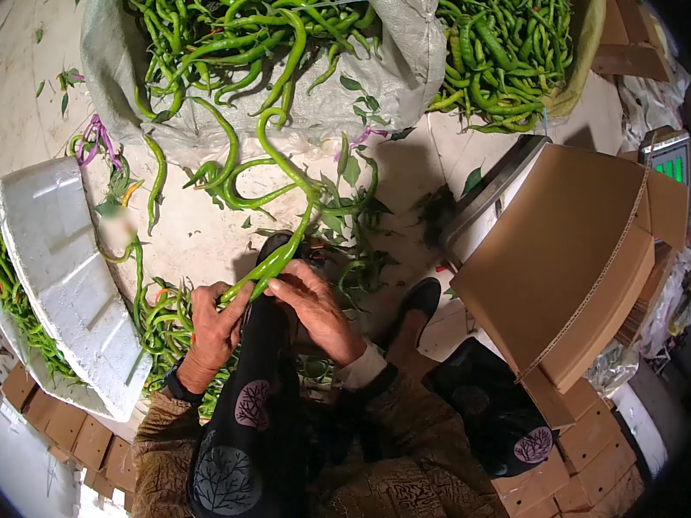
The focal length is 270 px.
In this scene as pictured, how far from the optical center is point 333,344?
0.322 metres

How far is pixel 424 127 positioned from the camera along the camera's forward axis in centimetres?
42.5

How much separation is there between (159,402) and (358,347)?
0.319 metres

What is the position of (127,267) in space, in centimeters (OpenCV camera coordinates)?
(-49.3, 2.8, 45.4)

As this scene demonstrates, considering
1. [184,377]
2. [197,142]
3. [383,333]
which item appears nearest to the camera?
[184,377]

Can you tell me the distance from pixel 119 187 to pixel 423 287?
689mm

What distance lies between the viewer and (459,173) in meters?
0.476

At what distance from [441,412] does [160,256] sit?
574mm

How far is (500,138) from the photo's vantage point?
45.7cm

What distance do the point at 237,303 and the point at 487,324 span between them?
0.356 meters

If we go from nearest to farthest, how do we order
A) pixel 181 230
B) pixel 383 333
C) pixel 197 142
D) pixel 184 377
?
1. pixel 184 377
2. pixel 197 142
3. pixel 181 230
4. pixel 383 333

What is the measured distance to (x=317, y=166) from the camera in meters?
0.437

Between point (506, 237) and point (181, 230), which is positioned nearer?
point (506, 237)

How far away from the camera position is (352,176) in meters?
0.453

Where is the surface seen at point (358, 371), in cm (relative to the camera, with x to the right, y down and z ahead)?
(1.8, 14.0, 31.3)

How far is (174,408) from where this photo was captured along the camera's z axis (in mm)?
288

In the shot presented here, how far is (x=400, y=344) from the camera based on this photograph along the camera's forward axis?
1.808 ft

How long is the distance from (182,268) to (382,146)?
46.3 cm

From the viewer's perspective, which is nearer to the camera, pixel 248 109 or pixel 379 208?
pixel 248 109

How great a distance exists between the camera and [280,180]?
434 millimetres

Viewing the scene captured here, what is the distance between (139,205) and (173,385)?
34.8 centimetres

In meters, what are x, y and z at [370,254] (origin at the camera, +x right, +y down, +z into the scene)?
(0.048, -0.009, 0.510)

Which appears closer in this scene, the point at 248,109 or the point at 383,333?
the point at 248,109
